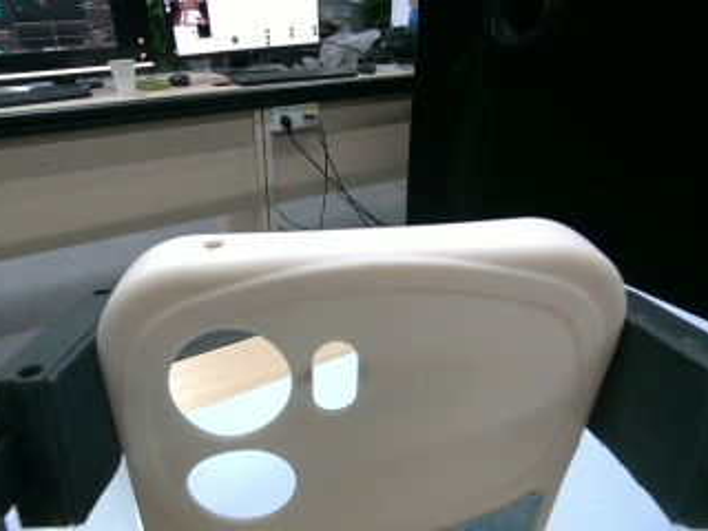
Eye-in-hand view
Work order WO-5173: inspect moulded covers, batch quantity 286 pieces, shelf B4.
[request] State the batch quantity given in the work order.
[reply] The batch quantity is 286 pieces.
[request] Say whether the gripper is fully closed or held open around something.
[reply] Held open around something
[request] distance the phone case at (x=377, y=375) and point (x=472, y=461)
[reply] approximately 2.6 cm
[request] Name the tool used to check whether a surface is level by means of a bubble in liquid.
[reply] A spirit level
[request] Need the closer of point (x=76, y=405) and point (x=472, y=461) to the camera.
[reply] point (x=76, y=405)
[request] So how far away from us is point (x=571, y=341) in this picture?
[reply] approximately 8.1 cm
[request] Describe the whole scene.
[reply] A pale beige phone case with rounded cutouts is held between two dark gripper jaws in the foreground. Behind it is a desk with two monitors, a cup and a keyboard, with cables plugged into a socket below the desktop. A large black surface fills the upper right.
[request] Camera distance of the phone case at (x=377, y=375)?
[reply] approximately 7.7 cm
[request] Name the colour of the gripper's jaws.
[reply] The gripper's jaws are black.
